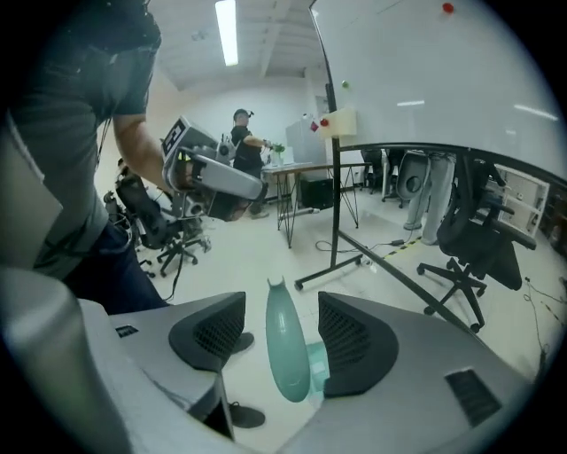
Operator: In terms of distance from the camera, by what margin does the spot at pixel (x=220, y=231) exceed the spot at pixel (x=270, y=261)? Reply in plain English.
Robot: Along the optical axis, the spot at pixel (x=220, y=231) is offset behind the spot at pixel (x=270, y=261) by 0.84 m.
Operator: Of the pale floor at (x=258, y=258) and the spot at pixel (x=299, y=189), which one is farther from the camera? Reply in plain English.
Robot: In this photo, of the spot at pixel (x=299, y=189) and the pale floor at (x=258, y=258), the more distant one is the spot at pixel (x=299, y=189).
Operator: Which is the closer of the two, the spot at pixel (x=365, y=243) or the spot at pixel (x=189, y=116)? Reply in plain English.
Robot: Of the spot at pixel (x=189, y=116) and the spot at pixel (x=365, y=243), the one nearer the lens is the spot at pixel (x=365, y=243).
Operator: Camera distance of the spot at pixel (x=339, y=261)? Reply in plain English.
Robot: In this image, the depth of the spot at pixel (x=339, y=261) is roughly 1.19 m.
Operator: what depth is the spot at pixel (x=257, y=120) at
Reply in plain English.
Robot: The distance from the camera to the spot at pixel (x=257, y=120) is 2.53 m.
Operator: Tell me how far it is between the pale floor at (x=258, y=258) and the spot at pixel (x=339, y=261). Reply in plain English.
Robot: Going straight from the pale floor at (x=258, y=258) to the spot at pixel (x=339, y=261) covers 0.86 m.
